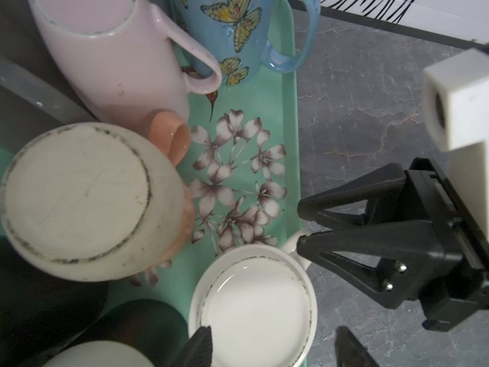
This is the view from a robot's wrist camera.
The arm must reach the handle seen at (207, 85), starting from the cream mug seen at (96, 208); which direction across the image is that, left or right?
right
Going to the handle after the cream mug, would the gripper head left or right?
right
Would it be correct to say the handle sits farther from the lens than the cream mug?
yes
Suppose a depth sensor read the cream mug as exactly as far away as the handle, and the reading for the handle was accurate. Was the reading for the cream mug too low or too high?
too high
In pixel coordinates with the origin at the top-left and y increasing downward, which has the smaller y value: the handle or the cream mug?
the handle
